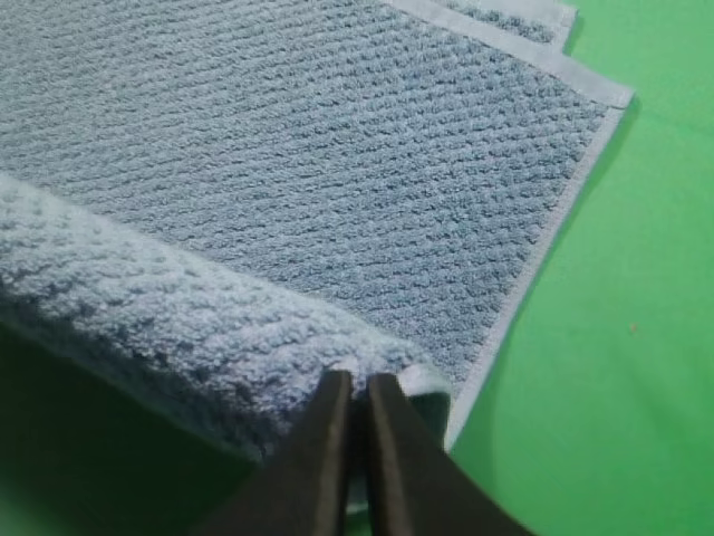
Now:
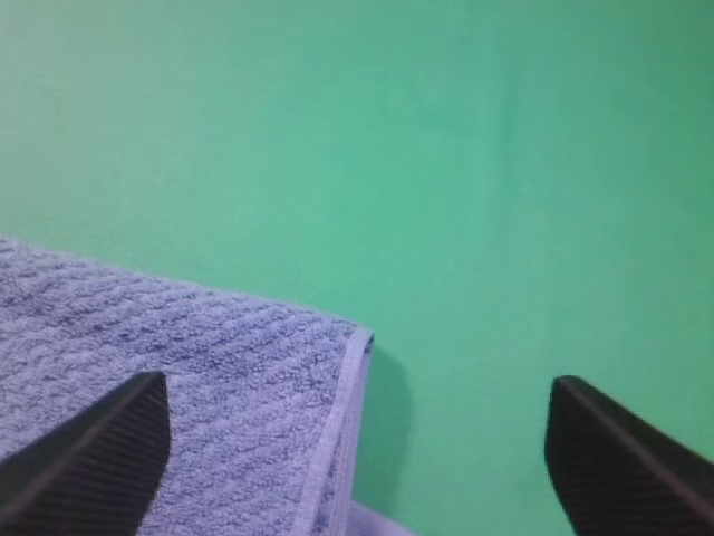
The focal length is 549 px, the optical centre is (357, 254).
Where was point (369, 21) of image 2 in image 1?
out of view
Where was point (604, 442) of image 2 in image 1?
on the gripper
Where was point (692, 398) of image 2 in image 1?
out of view
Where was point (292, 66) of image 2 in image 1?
out of view
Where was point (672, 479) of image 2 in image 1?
on the gripper
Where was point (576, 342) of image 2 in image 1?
out of view
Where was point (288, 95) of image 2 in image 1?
out of view
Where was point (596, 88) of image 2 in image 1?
out of view
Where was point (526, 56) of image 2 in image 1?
out of view
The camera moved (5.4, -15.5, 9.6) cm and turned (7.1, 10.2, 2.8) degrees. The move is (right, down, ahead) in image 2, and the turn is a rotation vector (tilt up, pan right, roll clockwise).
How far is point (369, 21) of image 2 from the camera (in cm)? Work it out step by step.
Match in image 1: out of view, so can't triangulate
Depth by eye ≈ 30.4 cm
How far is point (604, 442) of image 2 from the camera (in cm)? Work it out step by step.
Match in image 1: it moves with the camera, so can't triangulate
Depth by eye ≈ 8.7 cm
